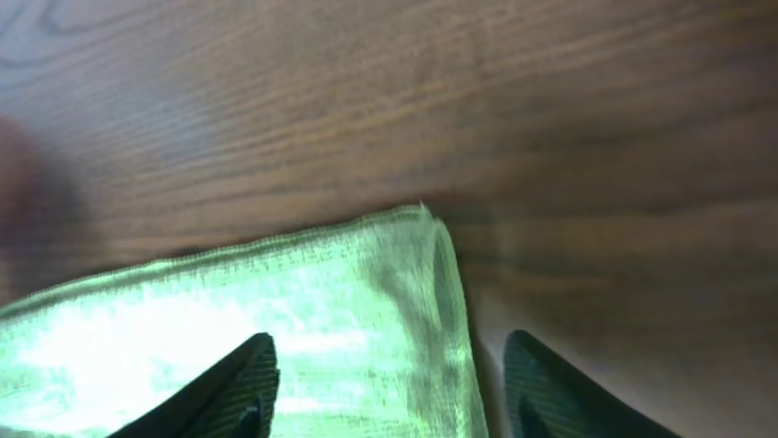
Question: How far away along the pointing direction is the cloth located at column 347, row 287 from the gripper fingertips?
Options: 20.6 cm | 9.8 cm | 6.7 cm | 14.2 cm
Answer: 6.7 cm

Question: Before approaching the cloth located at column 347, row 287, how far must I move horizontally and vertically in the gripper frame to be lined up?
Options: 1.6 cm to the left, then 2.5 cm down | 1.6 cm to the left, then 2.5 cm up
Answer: 1.6 cm to the left, then 2.5 cm down

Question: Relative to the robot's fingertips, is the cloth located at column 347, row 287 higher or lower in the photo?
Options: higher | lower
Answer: higher

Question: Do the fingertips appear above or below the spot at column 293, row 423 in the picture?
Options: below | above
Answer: above

